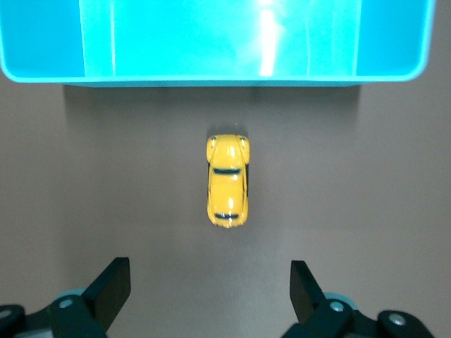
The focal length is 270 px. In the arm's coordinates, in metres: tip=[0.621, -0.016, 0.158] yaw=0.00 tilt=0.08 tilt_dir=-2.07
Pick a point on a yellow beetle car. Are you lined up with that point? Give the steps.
Yellow beetle car: at (227, 151)
Spot straight below the gripper: (222, 211)
Error right in the image ≈ 0.007 m
Error up in the image ≈ 0.064 m
Image right, in the arm's axes = (cos(yaw), sin(yaw)) = (cos(0.00), sin(0.00)) = (1.000, 0.000)
Image up, in the arm's axes = (-sin(yaw), cos(yaw)) = (0.000, 1.000)
Move = error right · image right + error up · image up = 0.007 · (1.000, 0.000) + 0.064 · (0.000, 1.000) = (0.007, 0.064) m
Goal = tip + move = (0.621, -0.016) + (0.007, 0.064) = (0.628, 0.048) m
Length of the move = √(0.007² + 0.064²) = 0.064 m
Lined up (within 0.02 m)? 0.064 ≥ 0.02, so no
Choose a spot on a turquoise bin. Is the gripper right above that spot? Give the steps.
Turquoise bin: at (85, 42)
Spot straight below the gripper: (222, 211)
Error right in the image ≈ -0.151 m
Error up in the image ≈ 0.185 m
Image right, in the arm's axes = (cos(yaw), sin(yaw)) = (cos(0.00), sin(0.00)) = (1.000, 0.000)
Image up, in the arm's axes = (-sin(yaw), cos(yaw)) = (0.000, 1.000)
Move = error right · image right + error up · image up = -0.151 · (1.000, 0.000) + 0.185 · (0.000, 1.000) = (-0.151, 0.185) m
Goal = tip + move = (0.621, -0.016) + (-0.151, 0.185) = (0.470, 0.169) m
Length of the move = √((-0.151)² + 0.185²) = 0.239 m
Lined up (within 0.02 m)? 0.239 ≥ 0.02, so no
